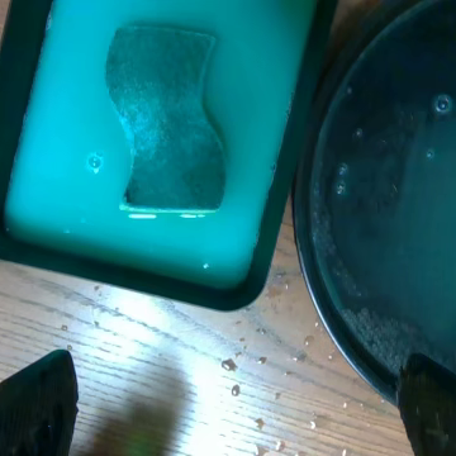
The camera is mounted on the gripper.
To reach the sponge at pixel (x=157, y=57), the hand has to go left.
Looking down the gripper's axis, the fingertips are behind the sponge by 0.207 metres.
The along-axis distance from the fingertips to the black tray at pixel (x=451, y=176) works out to 0.221 metres.
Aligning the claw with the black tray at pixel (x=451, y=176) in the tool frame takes 0.158 metres right and 0.027 metres down.
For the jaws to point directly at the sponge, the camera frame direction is up.
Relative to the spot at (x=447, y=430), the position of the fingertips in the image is higher.
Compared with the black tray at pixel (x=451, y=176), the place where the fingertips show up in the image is lower.
